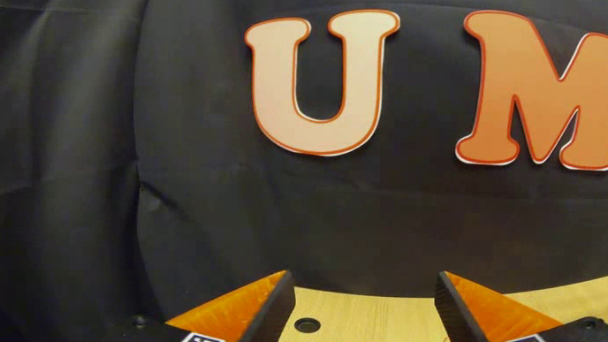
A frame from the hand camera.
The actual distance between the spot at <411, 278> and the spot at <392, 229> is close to 14.7 cm.
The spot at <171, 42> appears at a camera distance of 54.5 cm.
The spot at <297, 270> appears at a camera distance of 62.6 cm.
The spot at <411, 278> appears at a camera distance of 52.9 cm.
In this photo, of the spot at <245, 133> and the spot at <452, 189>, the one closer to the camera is the spot at <452, 189>.
